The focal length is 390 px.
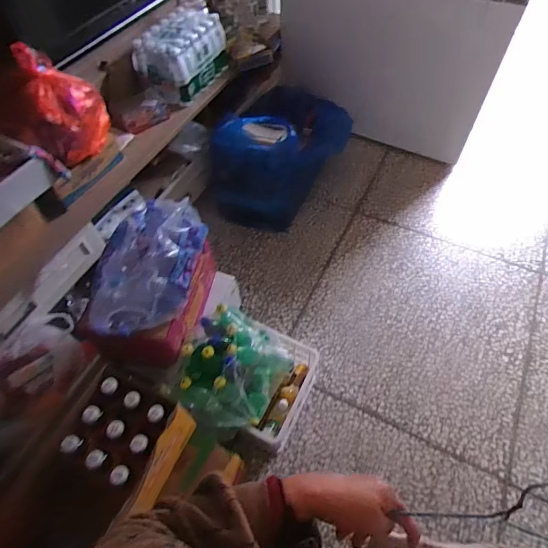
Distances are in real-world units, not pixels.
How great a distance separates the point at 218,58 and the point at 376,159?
0.930 m

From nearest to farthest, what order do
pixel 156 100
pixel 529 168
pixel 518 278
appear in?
1. pixel 156 100
2. pixel 518 278
3. pixel 529 168

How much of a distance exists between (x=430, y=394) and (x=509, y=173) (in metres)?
1.483

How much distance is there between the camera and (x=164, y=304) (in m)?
1.027

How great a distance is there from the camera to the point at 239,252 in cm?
184.7

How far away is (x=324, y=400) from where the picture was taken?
1457 millimetres

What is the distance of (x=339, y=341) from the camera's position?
159.0 centimetres

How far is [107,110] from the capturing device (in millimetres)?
1305

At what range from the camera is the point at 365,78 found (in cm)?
190.3

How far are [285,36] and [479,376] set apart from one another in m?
1.757

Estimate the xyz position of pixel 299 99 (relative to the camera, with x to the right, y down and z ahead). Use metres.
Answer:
(0.120, -0.811, 1.806)

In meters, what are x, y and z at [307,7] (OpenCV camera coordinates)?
(0.152, -1.194, 1.745)

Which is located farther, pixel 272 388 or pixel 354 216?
pixel 354 216

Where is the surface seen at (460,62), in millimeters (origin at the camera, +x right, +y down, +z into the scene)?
(835, -947, 1742)

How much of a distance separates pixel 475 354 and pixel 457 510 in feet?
1.858

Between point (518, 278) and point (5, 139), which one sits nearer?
point (5, 139)

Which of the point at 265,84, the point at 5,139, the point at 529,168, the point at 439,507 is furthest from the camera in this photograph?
the point at 529,168

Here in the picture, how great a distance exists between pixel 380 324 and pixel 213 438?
2.752ft

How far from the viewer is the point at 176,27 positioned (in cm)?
151.1

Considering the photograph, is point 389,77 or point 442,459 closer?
point 442,459

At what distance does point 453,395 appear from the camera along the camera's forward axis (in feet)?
4.759

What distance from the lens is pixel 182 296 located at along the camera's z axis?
1077 millimetres

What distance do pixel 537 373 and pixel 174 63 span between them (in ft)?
5.845
